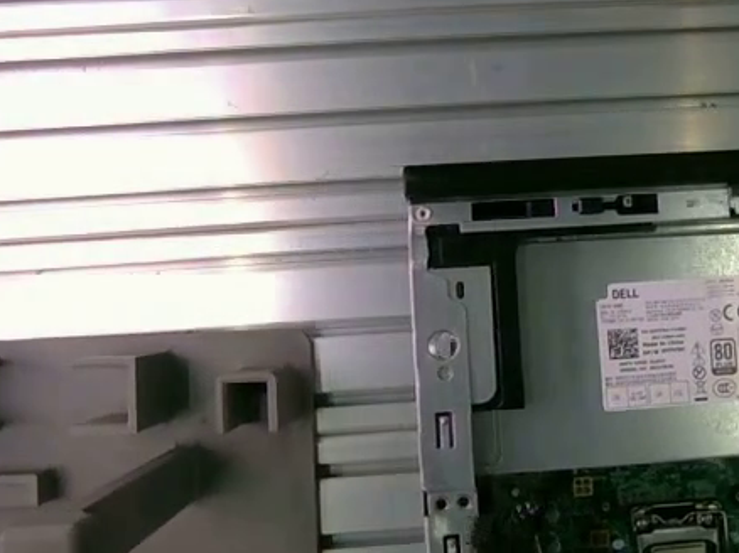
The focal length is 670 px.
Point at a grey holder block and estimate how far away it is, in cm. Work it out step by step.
Position in the image: (154, 376)
Edge pixels: (126, 356), (131, 432)
Apparent span = √((131 - 126)² + (432 - 356)²) = 76 px
Actual span ≈ 3.7 cm
Depth = focal length · actual span / apparent span = 670 · 3.7 / 76 = 32.6 cm
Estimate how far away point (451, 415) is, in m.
0.209
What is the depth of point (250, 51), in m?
0.381
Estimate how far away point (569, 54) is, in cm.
38.8
